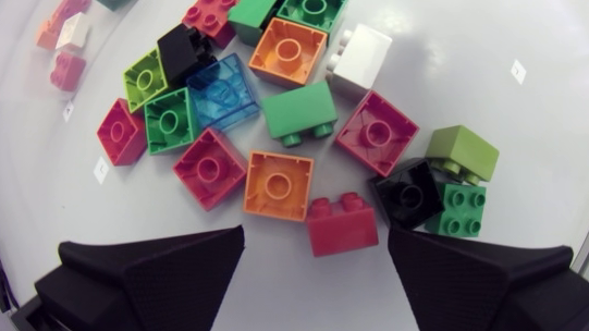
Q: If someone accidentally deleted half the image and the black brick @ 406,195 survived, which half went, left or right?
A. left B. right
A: A.
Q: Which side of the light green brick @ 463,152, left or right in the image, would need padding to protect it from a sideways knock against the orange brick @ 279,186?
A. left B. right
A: A.
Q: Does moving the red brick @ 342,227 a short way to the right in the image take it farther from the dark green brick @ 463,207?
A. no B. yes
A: A.
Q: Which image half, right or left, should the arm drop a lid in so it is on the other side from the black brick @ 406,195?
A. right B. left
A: B.
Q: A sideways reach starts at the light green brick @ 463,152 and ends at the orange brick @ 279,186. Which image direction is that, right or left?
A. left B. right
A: A.
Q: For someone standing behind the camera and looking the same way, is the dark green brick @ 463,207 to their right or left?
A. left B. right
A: B.
